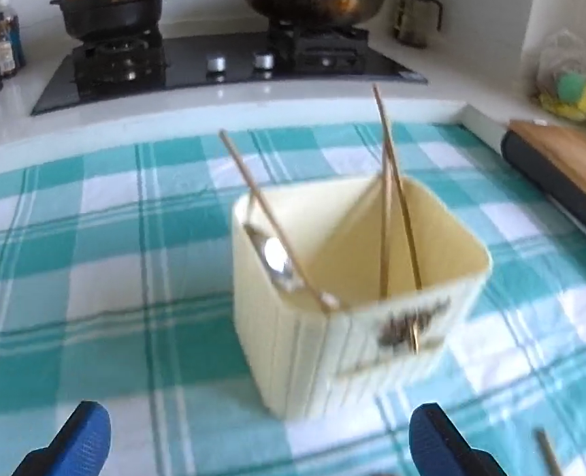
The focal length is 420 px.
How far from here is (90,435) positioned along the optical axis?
9.3 centimetres

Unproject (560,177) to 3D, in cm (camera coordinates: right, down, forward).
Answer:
(41.8, -10.7, 55.8)

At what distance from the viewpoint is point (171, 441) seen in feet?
0.901

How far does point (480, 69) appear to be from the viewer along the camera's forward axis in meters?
0.957

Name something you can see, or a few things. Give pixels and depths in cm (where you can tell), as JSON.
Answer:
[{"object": "lidded wok", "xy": [309, 0], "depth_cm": 72.0}, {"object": "metal spoon", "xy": [278, 262]}, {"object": "red-lidded pot", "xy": [111, 3], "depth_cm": 64.5}, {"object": "cream utensil holder", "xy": [356, 313], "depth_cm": 22.6}, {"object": "teal checked cloth", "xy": [98, 279], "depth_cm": 39.6}]

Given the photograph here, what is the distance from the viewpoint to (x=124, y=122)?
0.573 meters

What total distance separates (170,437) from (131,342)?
99mm

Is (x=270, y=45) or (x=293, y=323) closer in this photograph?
(x=293, y=323)

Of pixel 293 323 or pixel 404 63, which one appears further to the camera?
pixel 404 63

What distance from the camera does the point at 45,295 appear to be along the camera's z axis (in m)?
0.373

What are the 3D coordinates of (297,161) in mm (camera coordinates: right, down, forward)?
(8, -110, 599)

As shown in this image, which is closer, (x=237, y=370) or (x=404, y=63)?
(x=237, y=370)

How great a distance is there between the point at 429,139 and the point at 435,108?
8.1 centimetres

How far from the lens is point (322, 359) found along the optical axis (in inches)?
9.56

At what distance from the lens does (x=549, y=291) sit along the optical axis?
0.438 meters

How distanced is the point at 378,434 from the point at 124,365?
21.6cm

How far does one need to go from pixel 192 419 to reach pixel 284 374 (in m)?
0.092

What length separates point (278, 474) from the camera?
264 millimetres
